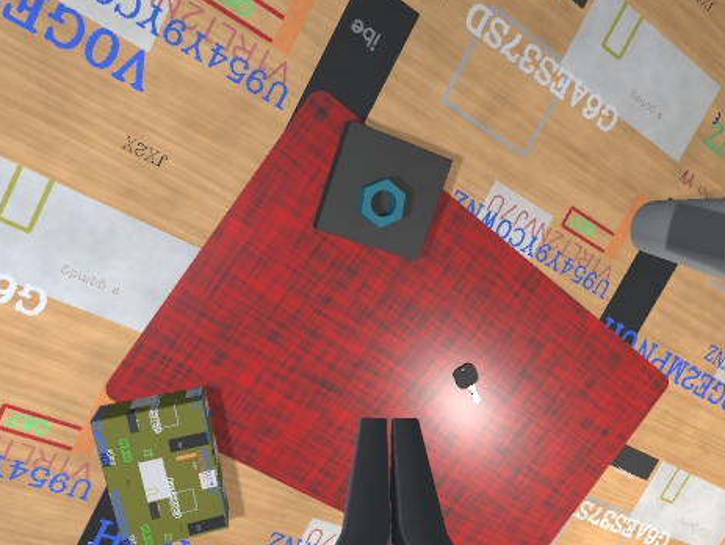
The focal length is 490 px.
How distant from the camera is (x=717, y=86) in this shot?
468mm

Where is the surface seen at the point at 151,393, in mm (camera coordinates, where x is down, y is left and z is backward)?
(99, 172, -402)

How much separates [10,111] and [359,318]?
294 millimetres

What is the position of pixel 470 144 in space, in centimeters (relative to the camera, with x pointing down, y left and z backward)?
(-11.0, -9.3, -42.3)

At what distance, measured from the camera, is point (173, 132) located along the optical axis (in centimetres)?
36.8

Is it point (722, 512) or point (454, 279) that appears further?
point (722, 512)

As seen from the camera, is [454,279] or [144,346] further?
[454,279]

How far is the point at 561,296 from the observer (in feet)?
1.556

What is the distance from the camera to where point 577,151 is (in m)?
0.447

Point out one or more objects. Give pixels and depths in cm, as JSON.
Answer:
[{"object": "cup", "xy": [708, 235], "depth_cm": 38.6}, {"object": "nut", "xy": [393, 207], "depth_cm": 38.1}, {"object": "key", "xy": [467, 379], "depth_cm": 46.5}, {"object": "box", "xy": [375, 163], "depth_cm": 38.3}]

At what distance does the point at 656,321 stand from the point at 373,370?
31.0 centimetres

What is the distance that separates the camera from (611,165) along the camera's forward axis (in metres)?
0.459

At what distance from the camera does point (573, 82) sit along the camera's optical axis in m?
0.433

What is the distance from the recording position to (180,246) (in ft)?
1.263

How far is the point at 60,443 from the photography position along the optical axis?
39.4 cm

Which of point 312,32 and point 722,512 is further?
point 722,512

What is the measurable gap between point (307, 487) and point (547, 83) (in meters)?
0.422

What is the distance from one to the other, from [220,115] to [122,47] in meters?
0.075
